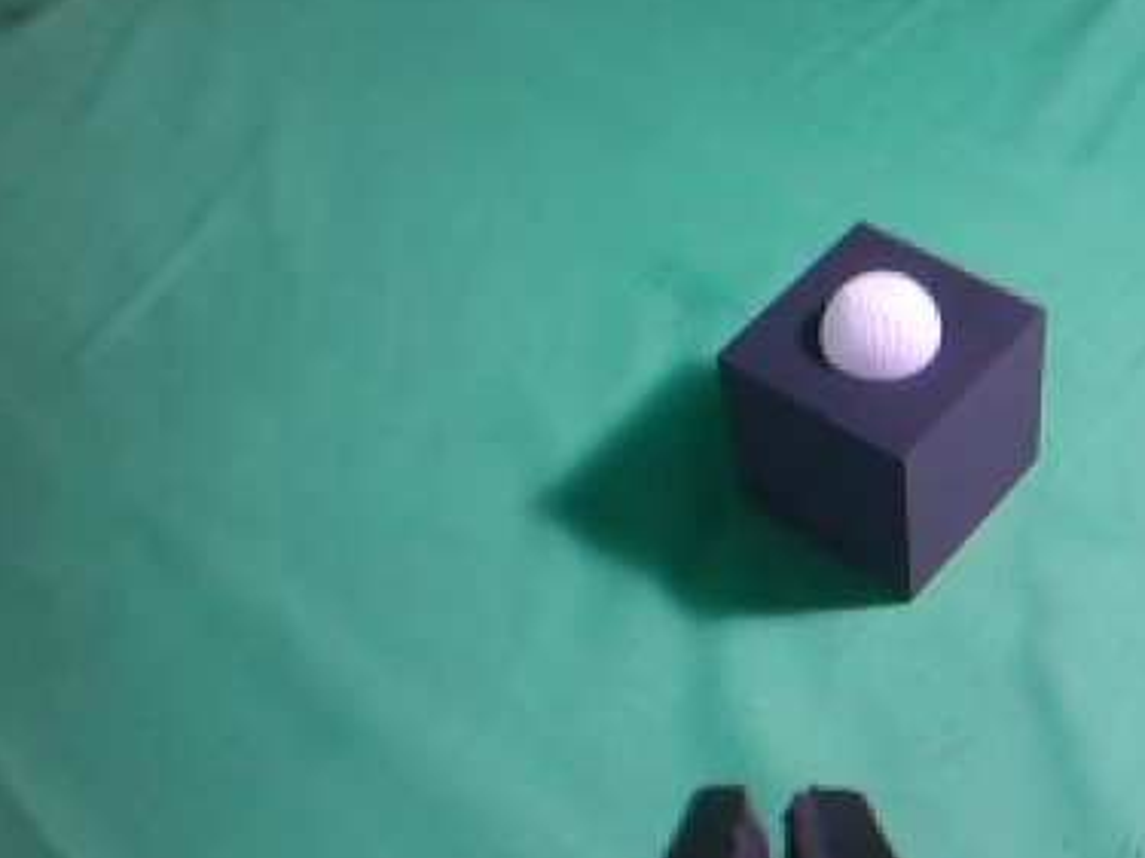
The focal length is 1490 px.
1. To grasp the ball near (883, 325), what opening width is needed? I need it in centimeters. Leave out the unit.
4
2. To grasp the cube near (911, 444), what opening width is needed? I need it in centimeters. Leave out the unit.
11
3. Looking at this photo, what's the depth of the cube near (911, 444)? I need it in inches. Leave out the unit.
19
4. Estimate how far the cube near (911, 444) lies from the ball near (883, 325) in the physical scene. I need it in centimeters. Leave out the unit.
4
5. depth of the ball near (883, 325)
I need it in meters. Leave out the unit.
0.49
